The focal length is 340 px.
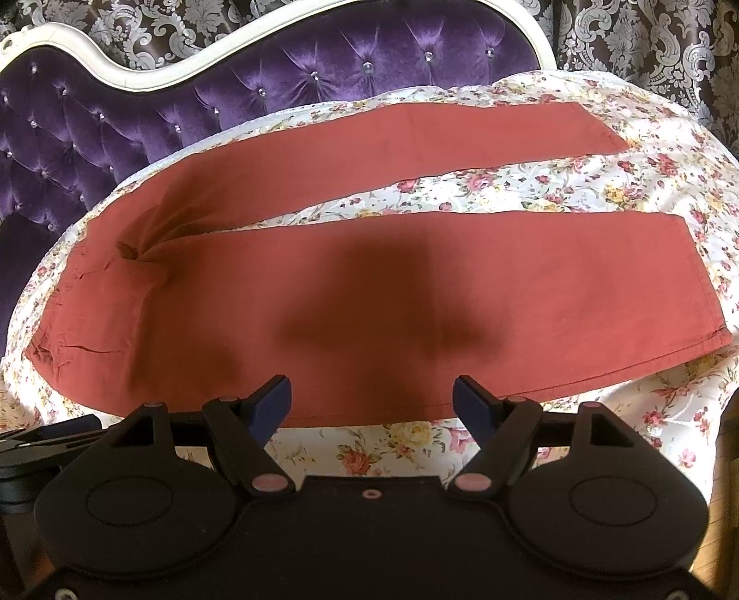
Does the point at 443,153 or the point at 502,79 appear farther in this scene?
the point at 502,79

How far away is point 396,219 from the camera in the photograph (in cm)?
30.4

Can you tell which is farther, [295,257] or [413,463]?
[295,257]

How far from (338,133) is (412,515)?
0.447m

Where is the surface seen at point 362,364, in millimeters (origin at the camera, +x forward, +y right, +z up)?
(245, -8, -46)

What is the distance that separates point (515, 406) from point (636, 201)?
31.1 centimetres

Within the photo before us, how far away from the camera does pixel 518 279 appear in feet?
0.811

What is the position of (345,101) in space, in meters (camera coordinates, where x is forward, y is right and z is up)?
(0.503, -0.046, 0.330)

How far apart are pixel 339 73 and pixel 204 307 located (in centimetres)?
42.7

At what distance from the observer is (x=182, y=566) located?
0.032 m

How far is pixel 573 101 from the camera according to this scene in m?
0.376

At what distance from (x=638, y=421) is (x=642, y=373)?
36 millimetres

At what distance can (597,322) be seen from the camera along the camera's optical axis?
0.216m

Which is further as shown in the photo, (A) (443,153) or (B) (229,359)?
(A) (443,153)

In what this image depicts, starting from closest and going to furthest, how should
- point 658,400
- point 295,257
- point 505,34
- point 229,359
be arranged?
point 658,400 → point 229,359 → point 295,257 → point 505,34

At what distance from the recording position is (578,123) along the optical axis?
34.6 centimetres

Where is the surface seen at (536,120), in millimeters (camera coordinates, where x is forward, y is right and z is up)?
(360, 209, 230)

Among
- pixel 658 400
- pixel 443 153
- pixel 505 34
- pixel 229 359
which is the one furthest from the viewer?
pixel 505 34

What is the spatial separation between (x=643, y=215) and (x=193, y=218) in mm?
486

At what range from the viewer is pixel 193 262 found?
0.316 meters

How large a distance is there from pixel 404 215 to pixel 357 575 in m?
0.294

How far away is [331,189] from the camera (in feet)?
1.170

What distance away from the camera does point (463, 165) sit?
33.6cm
